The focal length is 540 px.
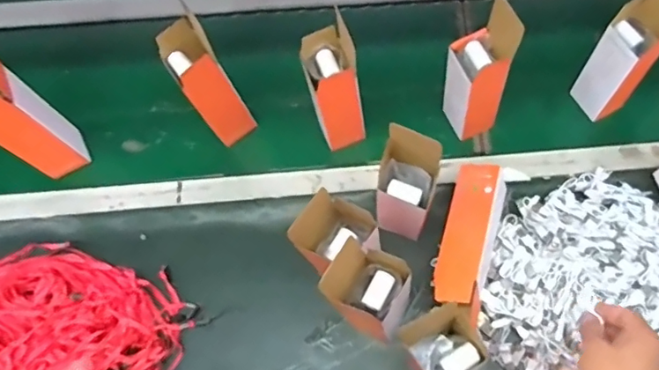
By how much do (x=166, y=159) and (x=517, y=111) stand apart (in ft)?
1.869

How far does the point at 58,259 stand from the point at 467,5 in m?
0.740

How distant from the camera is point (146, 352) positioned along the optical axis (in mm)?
745

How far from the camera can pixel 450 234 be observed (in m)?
0.687

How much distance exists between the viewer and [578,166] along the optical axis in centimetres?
77.7

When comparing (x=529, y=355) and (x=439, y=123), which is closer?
(x=529, y=355)

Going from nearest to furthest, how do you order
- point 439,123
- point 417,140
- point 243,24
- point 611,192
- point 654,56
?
point 417,140 < point 654,56 < point 611,192 < point 439,123 < point 243,24

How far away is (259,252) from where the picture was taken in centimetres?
80.0

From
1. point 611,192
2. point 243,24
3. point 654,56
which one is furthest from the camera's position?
point 243,24

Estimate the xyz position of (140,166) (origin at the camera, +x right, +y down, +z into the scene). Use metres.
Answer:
(-0.294, -0.031, 0.906)

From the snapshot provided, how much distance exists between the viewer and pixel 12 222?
86.0cm

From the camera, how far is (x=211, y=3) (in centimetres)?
93.5

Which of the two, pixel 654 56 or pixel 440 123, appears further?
pixel 440 123

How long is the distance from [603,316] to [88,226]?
70.4cm

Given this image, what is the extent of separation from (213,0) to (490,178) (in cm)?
56.1

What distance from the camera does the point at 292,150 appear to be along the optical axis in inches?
34.38

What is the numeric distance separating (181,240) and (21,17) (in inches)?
20.23

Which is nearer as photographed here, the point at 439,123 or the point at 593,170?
the point at 593,170

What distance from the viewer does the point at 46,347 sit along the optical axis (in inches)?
29.44

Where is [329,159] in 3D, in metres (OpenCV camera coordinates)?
(0.004, -0.041, 0.853)

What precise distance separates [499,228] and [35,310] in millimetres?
631

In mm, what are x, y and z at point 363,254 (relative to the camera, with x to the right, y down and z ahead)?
(39, 76, 593)

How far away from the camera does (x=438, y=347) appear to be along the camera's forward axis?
596 millimetres
